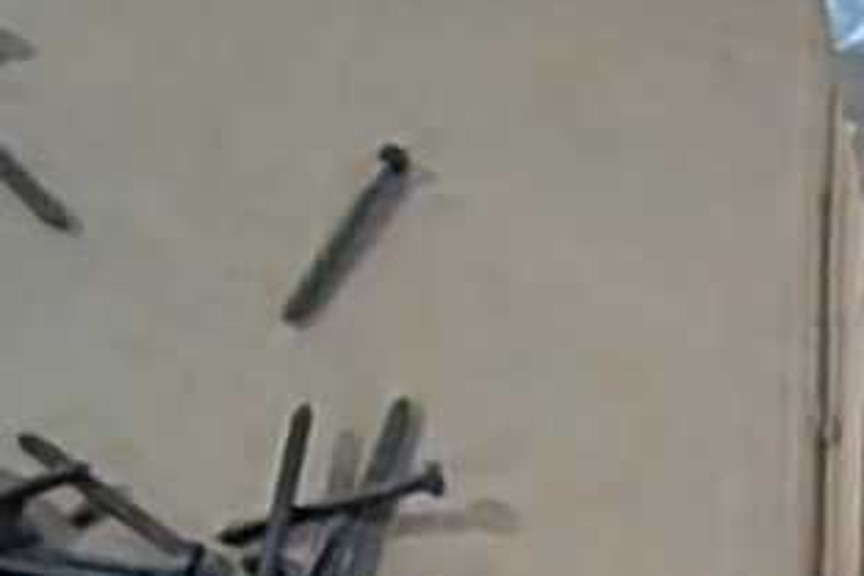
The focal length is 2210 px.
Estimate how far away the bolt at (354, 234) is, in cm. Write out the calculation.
Edge pixels: (405, 148), (296, 326)
Physical size ≈ 6.0 cm
Size in the image = √((405 - 296)² + (326 - 148)²) = 209 px
Distance from the camera = focal length × physical size / size in the image = 2210 × 6.0 / 209 = 63.4 cm
